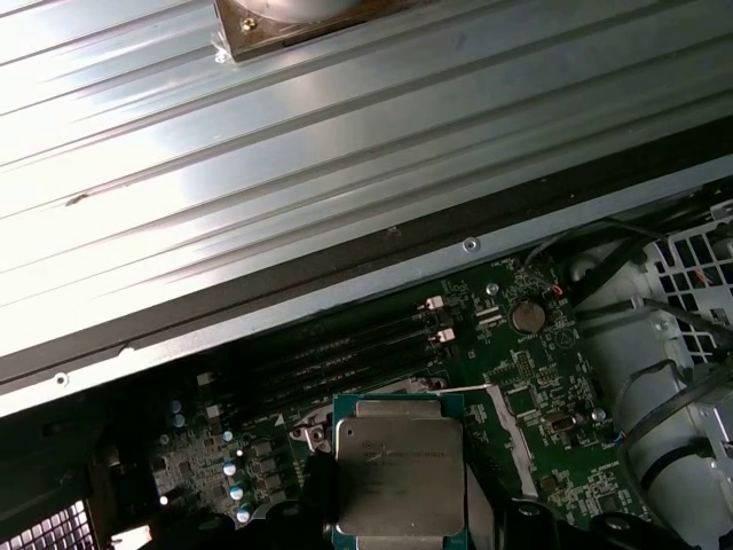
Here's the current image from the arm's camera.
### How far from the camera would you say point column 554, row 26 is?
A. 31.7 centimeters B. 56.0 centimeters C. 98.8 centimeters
A

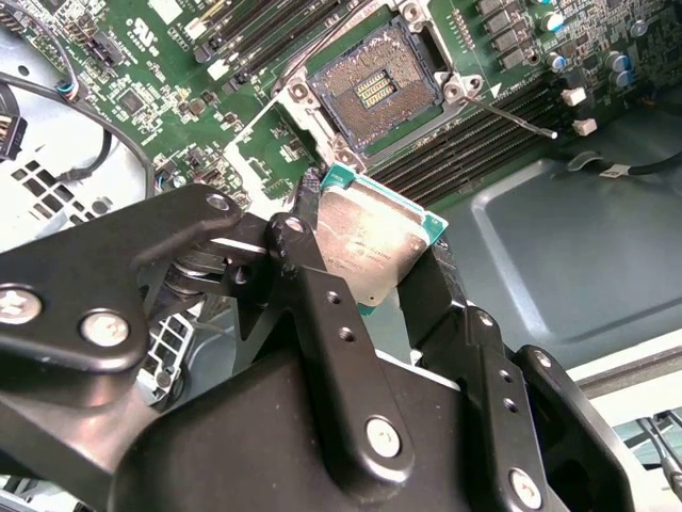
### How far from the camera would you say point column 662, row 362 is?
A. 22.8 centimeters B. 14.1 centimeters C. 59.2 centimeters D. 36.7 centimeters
B

